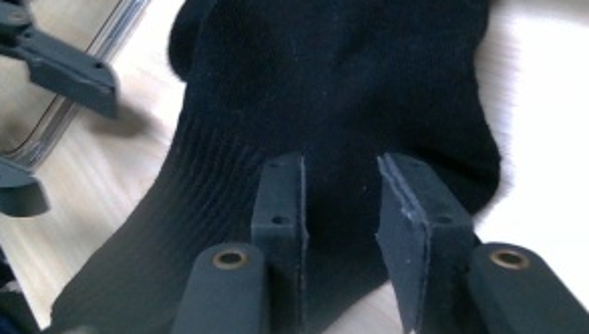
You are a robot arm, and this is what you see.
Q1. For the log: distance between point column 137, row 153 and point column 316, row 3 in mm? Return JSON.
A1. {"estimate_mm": 94}

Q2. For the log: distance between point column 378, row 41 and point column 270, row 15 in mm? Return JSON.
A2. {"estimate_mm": 53}

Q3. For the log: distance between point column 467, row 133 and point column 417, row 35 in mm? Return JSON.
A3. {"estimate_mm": 33}

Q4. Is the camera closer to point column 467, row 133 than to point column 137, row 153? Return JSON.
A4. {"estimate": true}

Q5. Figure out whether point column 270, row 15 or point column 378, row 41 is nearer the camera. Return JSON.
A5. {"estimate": "point column 378, row 41"}

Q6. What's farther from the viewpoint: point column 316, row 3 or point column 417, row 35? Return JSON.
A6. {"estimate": "point column 316, row 3"}

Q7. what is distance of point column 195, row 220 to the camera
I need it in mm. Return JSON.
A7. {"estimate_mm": 130}

